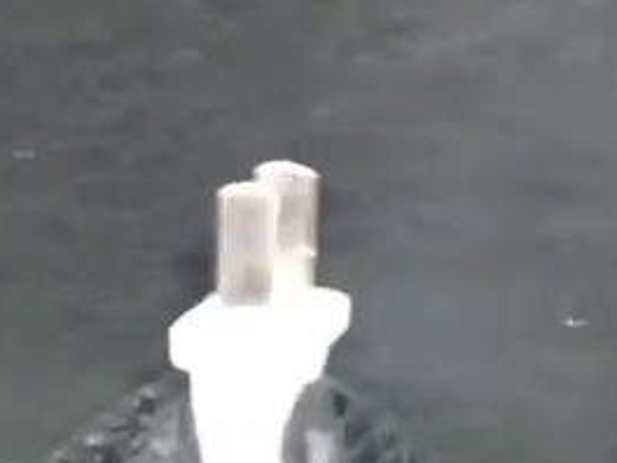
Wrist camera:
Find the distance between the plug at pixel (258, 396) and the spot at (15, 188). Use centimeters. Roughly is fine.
It comes to 4 cm.
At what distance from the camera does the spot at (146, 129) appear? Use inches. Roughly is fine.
It's 5 in away.
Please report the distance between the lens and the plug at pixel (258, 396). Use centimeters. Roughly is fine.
The plug at pixel (258, 396) sits about 12 cm away.
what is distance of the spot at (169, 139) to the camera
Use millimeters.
Somewhere near 120 mm.
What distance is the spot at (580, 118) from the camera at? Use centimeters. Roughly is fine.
Around 12 cm.
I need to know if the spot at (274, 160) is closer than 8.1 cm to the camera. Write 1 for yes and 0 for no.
0
